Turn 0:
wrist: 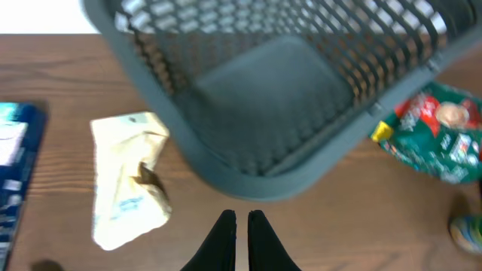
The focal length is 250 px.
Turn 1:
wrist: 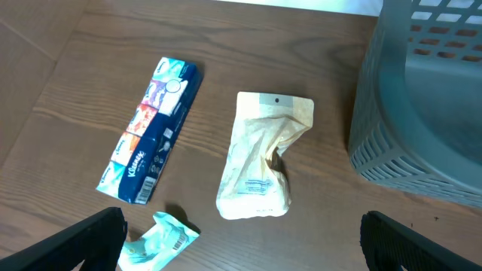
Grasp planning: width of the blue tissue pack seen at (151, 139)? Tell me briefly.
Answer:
My estimate is 85 mm.
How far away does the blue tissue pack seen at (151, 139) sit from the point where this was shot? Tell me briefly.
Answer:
Roughly 412 mm.
